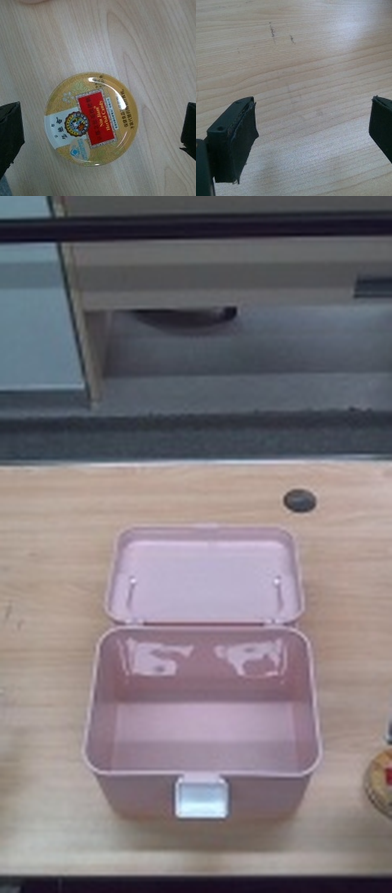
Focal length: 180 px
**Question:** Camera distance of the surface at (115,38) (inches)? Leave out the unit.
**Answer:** 6.3

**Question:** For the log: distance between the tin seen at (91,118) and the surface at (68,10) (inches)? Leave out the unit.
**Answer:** 3.9

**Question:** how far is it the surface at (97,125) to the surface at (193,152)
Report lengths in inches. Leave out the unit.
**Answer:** 2.5

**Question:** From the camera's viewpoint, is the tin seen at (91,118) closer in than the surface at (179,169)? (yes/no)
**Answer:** yes

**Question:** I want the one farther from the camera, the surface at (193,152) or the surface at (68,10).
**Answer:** surface at (68,10)

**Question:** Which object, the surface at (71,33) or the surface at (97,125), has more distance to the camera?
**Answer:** surface at (71,33)

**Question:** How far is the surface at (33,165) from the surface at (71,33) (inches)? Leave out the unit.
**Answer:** 4.8

